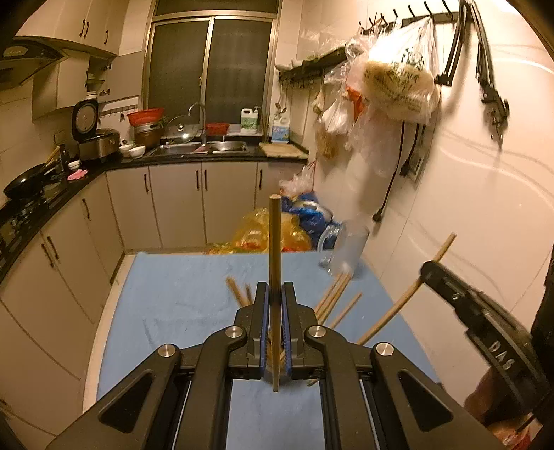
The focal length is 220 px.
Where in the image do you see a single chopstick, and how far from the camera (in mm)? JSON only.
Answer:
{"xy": [274, 251], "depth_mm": 102}

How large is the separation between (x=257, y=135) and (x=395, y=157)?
1.38 metres

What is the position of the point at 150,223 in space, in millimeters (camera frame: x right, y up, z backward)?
(-919, 18, -1402)

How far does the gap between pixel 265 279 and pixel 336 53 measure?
93.8 centimetres

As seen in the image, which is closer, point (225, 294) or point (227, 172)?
point (225, 294)

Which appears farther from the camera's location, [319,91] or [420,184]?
[319,91]

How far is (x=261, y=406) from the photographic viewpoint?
269mm

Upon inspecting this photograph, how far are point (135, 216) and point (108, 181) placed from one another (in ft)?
1.09

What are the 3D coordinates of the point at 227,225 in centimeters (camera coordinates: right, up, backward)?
(-36.3, -0.5, -155.9)

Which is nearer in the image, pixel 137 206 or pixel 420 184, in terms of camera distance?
pixel 420 184

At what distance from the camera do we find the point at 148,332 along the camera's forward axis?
350 mm

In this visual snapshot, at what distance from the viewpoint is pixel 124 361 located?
0.28 m

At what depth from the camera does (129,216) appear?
4.352 feet

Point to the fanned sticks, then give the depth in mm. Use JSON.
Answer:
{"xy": [336, 297], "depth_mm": 287}

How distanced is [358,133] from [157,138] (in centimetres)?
150.9

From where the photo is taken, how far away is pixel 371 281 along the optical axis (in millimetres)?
569

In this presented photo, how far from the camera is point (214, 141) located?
1563 mm

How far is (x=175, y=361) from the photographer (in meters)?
0.06

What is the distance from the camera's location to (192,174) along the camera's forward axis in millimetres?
1304
